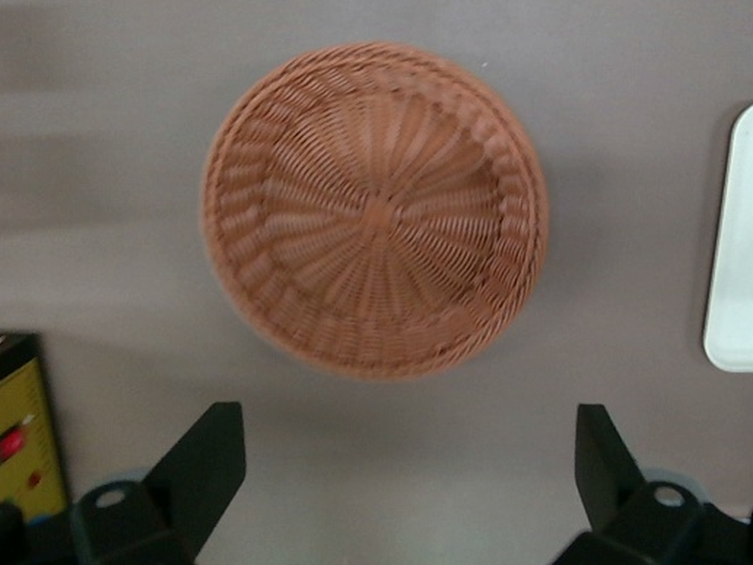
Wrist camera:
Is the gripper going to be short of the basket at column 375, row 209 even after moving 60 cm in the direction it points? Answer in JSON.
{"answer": false}
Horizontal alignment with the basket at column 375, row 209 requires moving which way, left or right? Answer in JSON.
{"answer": "left"}
